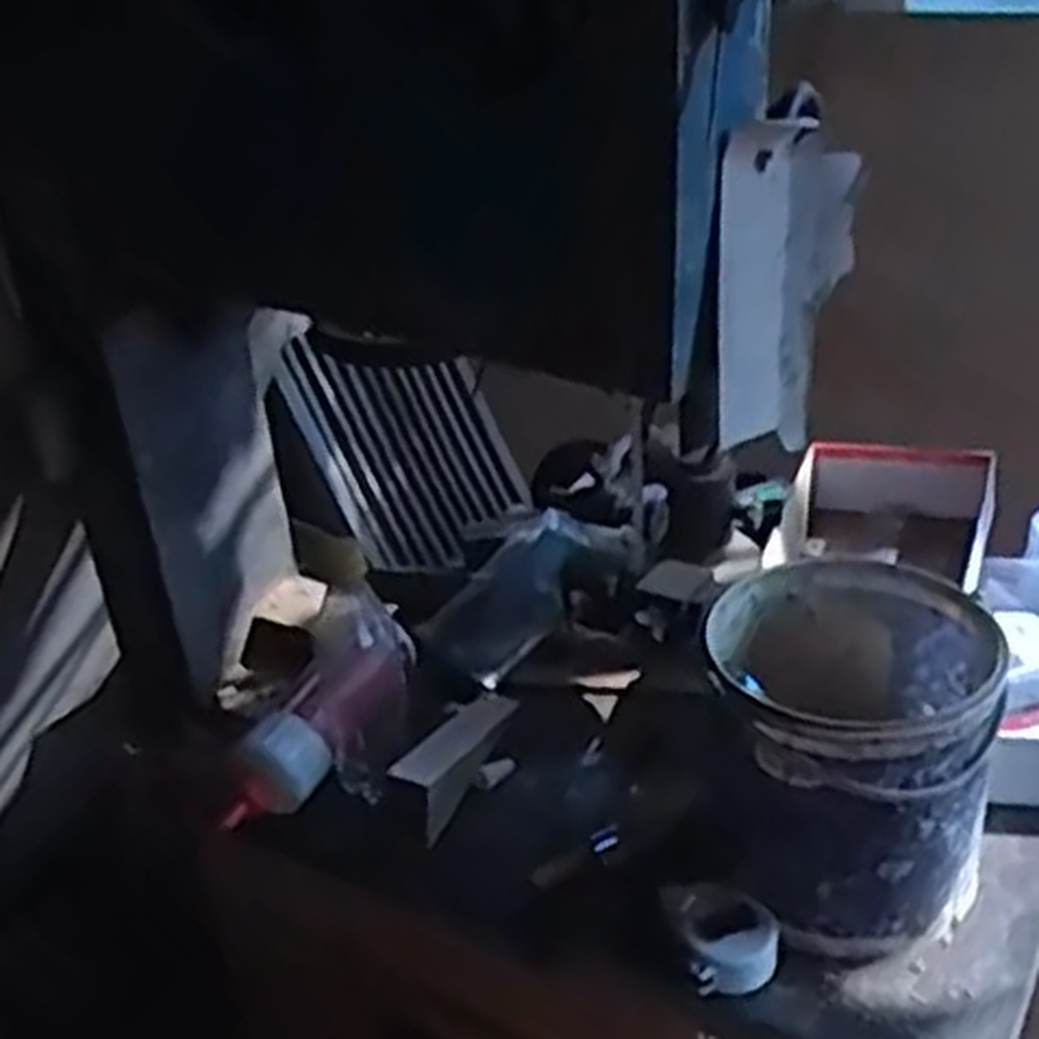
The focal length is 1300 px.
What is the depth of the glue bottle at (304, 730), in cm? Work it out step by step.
Opposite edges: (220, 821), (407, 691)
Physical size ~ 17.6 cm
Size in pixels = sqrt((407 - 220)**2 + (821 - 691)**2) = 228 px
Distance from the camera = focal length * physical size / size in pixels = 1300 * 17.6 / 228 = 100.4 cm
